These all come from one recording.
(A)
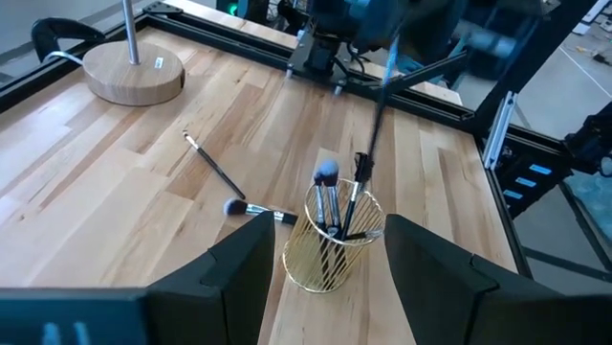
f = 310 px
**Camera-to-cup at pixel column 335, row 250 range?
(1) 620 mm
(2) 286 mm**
(2)

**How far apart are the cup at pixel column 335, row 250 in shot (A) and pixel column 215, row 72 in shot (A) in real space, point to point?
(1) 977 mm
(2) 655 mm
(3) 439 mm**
(3)

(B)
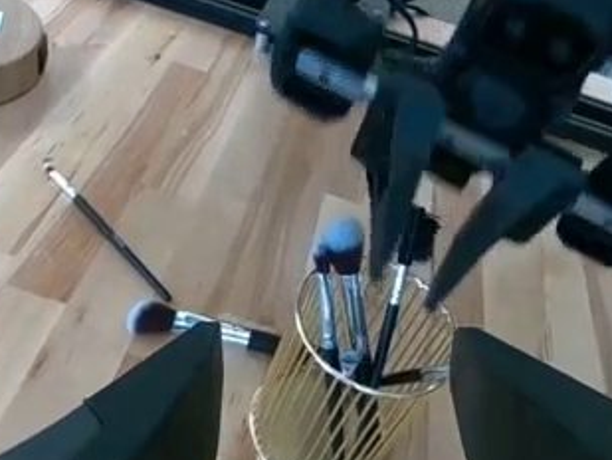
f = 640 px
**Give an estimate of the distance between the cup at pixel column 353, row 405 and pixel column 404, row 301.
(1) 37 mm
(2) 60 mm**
(2)

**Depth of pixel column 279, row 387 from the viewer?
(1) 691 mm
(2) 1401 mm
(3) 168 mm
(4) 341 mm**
(4)

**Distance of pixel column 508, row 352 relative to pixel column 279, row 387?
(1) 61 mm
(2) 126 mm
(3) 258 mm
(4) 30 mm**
(3)

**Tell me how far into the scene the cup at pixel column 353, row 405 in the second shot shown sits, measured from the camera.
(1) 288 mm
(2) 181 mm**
(1)

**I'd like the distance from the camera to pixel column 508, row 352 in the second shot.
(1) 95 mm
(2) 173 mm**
(1)

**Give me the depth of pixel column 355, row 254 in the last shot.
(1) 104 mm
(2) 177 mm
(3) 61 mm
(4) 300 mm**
(4)

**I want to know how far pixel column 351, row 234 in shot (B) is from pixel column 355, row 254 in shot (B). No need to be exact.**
10 mm

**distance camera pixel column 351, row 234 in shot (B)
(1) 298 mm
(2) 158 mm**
(1)

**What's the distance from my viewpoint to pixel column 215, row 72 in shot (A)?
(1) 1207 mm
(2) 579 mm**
(2)

